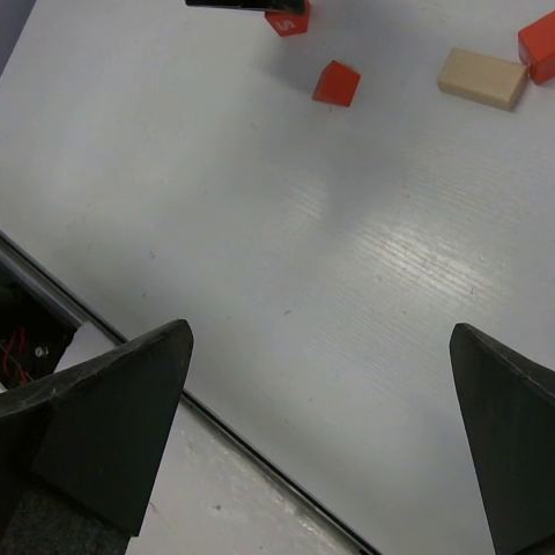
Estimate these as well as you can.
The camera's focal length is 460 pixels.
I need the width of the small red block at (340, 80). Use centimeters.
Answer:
3
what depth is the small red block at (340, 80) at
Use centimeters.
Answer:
38
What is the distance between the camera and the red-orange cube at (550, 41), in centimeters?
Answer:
29
